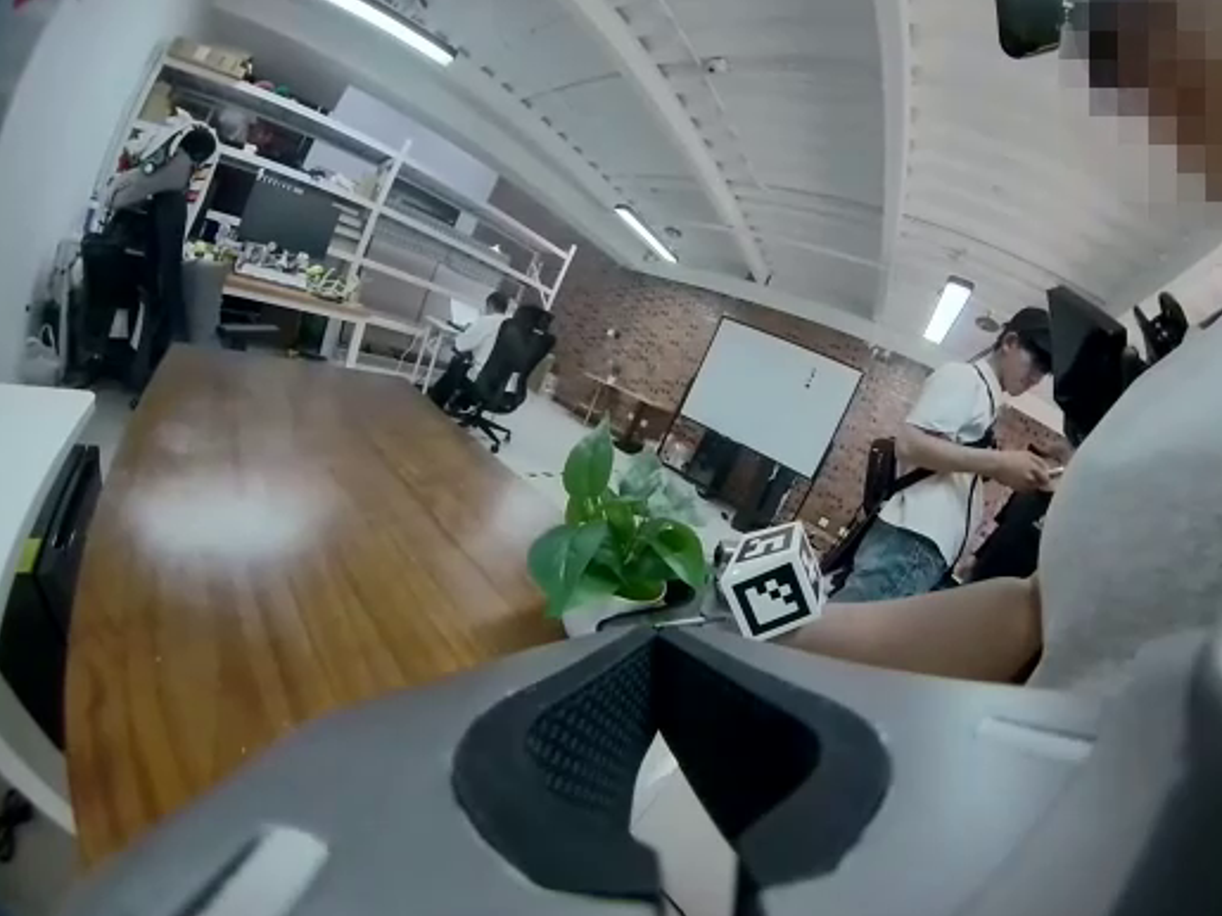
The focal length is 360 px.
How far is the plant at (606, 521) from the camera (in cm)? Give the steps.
Actual span ≈ 14.8 cm
Edge pixels: (588, 437), (624, 597)
Span in the image = √((624 − 588)² + (597 − 437)²) = 164 px
Depth = focal length × actual span ÷ span in the image = 360 × 14.8 ÷ 164 = 32.5 cm
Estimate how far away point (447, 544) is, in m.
0.378
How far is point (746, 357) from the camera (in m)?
2.779
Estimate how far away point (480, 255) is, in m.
2.864
